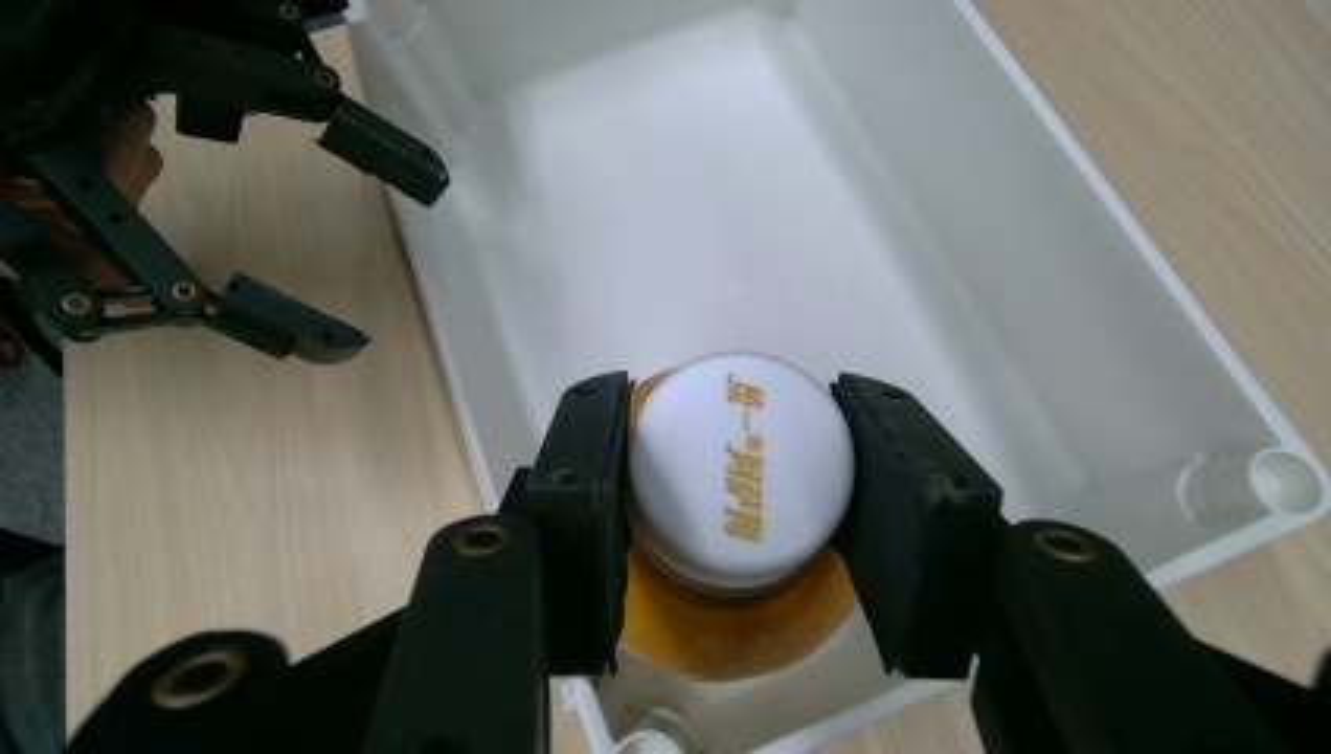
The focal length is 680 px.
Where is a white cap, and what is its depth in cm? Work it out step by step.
Position in the image: (742, 453)
Edges: (740, 353), (740, 589)
Span in the image = 589 - 353 = 236 px
Real span ≈ 3.0 cm
Depth = focal length * real span / span in the image = 680 * 3.0 / 236 = 8.6 cm
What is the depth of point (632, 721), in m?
0.171
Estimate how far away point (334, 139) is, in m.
0.225
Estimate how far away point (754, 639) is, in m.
0.092
